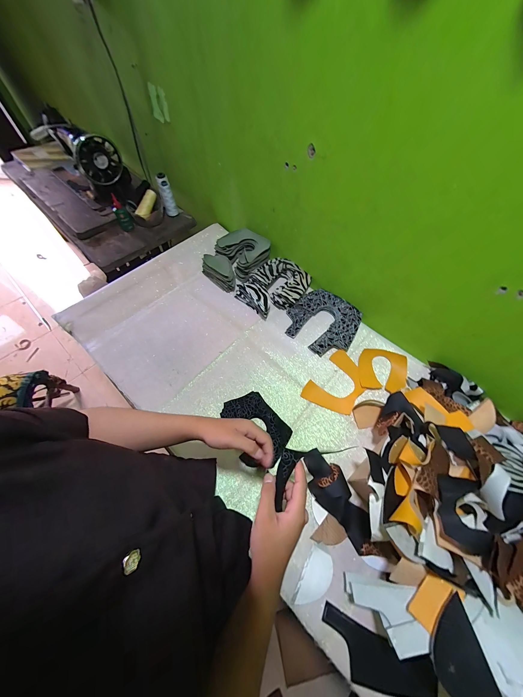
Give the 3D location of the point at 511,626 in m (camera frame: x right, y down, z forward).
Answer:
(0.328, 0.365, 0.314)

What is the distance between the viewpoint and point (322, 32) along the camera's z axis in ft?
1.253

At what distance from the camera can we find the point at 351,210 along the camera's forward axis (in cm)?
53.8

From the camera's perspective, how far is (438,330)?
1.860ft

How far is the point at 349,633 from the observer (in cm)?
39.5

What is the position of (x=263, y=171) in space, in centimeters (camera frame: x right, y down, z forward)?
(0.7, -55.6, 74.9)

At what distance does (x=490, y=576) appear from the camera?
340 mm

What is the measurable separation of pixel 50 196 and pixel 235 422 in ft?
4.247

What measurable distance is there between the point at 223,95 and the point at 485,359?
1.028 m

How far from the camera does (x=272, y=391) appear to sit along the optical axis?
601 millimetres

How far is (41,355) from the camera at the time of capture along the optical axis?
4.835ft

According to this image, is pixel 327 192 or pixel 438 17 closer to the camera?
pixel 438 17

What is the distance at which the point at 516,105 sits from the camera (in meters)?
0.305

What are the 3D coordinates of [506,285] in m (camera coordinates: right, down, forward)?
(0.438, -0.112, 0.426)

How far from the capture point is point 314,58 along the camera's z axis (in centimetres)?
39.9

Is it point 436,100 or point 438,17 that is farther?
point 436,100

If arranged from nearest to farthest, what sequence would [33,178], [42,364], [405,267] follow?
[405,267] < [33,178] < [42,364]

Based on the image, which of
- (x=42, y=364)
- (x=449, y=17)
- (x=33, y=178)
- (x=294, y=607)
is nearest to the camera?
(x=449, y=17)

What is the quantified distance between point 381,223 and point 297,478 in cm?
51.7

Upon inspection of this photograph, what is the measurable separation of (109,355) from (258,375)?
400 millimetres

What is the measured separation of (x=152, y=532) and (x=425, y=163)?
62.7 cm

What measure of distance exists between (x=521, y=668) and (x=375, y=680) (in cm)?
20.8

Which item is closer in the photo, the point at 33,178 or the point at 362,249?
the point at 362,249
